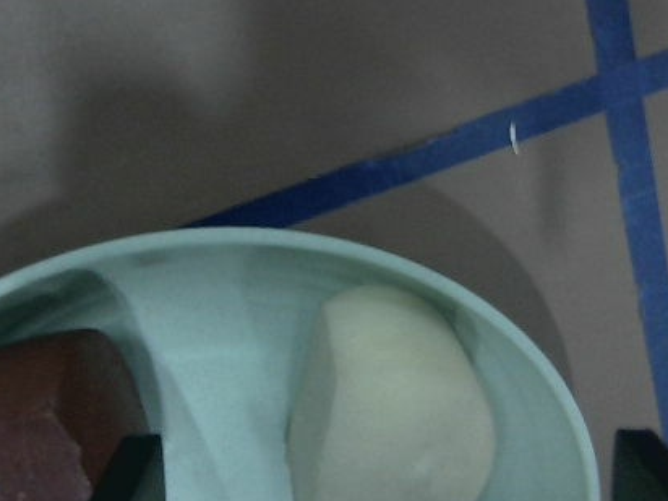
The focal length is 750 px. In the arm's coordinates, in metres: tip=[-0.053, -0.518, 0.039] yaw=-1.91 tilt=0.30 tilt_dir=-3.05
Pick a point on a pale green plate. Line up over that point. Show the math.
Pale green plate: at (222, 295)
Spot straight below the gripper: (383, 451)
Error right in the picture ≈ -0.033 m
Error up in the picture ≈ 0.020 m
Picture right, in the arm's axes = (cos(yaw), sin(yaw)) = (cos(-1.91), sin(-1.91)) = (-0.333, -0.943)
Picture up, in the arm's axes = (-sin(yaw), cos(yaw)) = (0.943, -0.333)
Move = error right × picture right + error up × picture up = -0.033 × (-0.333, -0.943) + 0.020 × (0.943, -0.333) = (0.030, 0.024) m
Target = tip + move = (-0.053, -0.518) + (0.030, 0.024) = (-0.023, -0.494) m
Length of the move = √(0.030² + 0.024²) = 0.038 m
Lined up already (within 0.02 m)? 0.038 ≥ 0.02, so no
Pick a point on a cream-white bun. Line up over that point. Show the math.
Cream-white bun: at (388, 415)
Spot straight below the gripper: (383, 451)
Error right in the picture ≈ 0.001 m
Error up in the picture ≈ 0.010 m
Picture right, in the arm's axes = (cos(yaw), sin(yaw)) = (cos(-1.91), sin(-1.91)) = (-0.333, -0.943)
Picture up, in the arm's axes = (-sin(yaw), cos(yaw)) = (0.943, -0.333)
Move = error right × picture right + error up × picture up = 0.001 × (-0.333, -0.943) + 0.010 × (0.943, -0.333) = (0.009, -0.004) m
Target = tip + move = (-0.053, -0.518) + (0.009, -0.004) = (-0.044, -0.522) m
Length of the move = √(0.009² + (-0.004)²) = 0.010 m
Lined up already (within 0.02 m)? 0.010 < 0.02, so yes
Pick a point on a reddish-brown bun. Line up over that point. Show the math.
Reddish-brown bun: at (28, 440)
Spot straight below the gripper: (383, 451)
Error right in the picture ≈ -0.070 m
Error up in the picture ≈ 0.013 m
Picture right, in the arm's axes = (cos(yaw), sin(yaw)) = (cos(-1.91), sin(-1.91)) = (-0.333, -0.943)
Picture up, in the arm's axes = (-sin(yaw), cos(yaw)) = (0.943, -0.333)
Move = error right × picture right + error up × picture up = -0.070 × (-0.333, -0.943) + 0.013 × (0.943, -0.333) = (0.036, 0.062) m
Target = tip + move = (-0.053, -0.518) + (0.036, 0.062) = (-0.017, -0.456) m
Length of the move = √(0.036² + 0.062²) = 0.072 m
Lined up already (within 0.02 m)? 0.072 ≥ 0.02, so no
